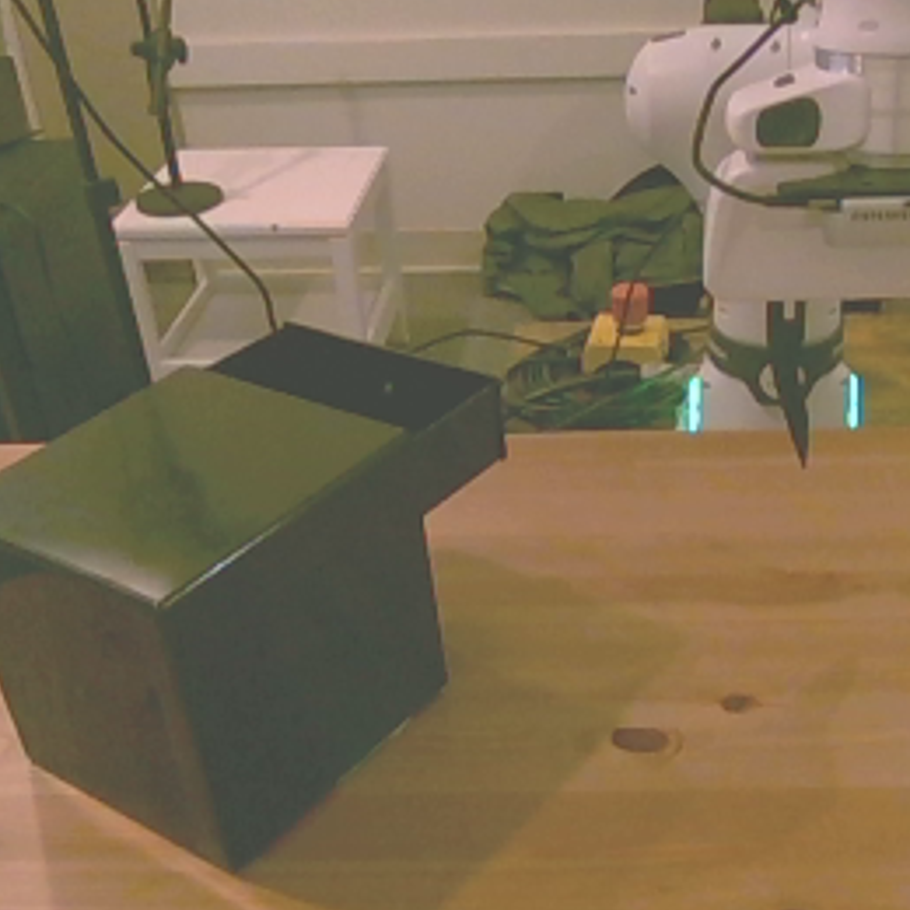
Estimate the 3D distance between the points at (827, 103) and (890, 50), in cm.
3.7
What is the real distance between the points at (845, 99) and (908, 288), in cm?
10.7
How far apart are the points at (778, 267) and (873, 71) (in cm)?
10.8
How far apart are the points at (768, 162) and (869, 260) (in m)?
0.074
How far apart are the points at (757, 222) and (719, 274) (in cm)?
3.3
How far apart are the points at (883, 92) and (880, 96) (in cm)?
0.2
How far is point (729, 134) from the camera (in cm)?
66.9
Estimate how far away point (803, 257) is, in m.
0.702
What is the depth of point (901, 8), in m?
0.625
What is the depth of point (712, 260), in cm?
70.3
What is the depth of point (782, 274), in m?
0.706
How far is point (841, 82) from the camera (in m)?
0.650
